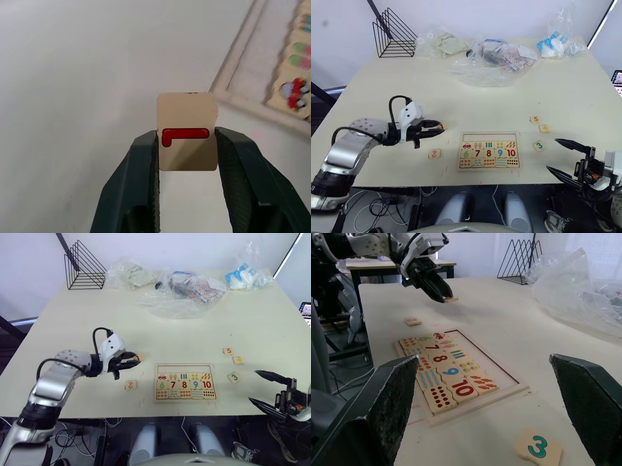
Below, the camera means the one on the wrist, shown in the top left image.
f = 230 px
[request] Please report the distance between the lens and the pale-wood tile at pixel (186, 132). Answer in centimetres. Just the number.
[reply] 9.9
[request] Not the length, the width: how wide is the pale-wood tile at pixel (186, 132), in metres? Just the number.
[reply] 0.024
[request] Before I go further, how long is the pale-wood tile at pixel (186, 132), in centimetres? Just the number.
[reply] 3.4
